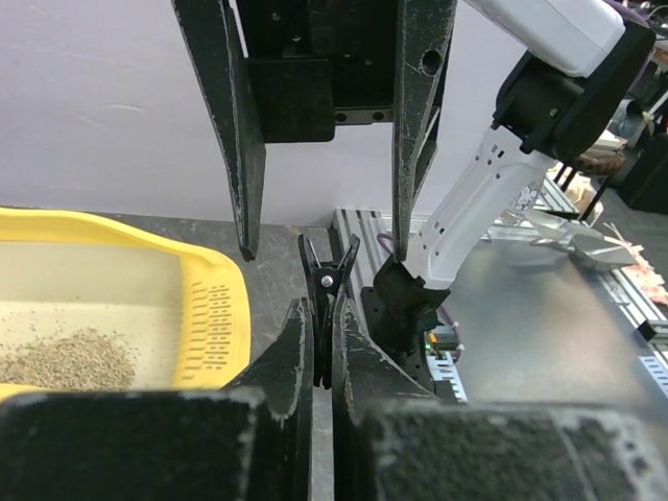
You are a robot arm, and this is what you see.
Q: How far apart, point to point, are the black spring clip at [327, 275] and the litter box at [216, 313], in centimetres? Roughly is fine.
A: ~39 centimetres
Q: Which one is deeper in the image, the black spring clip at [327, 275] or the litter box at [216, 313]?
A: the litter box
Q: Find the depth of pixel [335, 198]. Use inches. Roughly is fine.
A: ~34 inches
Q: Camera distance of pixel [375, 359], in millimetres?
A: ~94 millimetres
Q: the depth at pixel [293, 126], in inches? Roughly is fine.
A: ~9 inches
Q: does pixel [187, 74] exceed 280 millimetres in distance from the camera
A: yes
